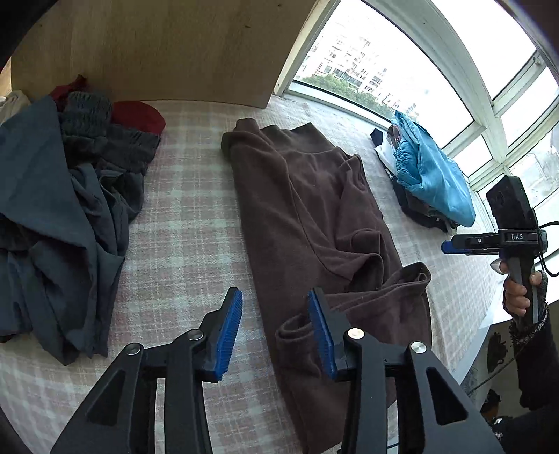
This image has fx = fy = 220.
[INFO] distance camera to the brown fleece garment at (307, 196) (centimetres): 25.7
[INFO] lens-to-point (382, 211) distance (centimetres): 35.8
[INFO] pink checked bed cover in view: yes
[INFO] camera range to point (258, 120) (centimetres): 32.3
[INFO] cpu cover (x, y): not in frame
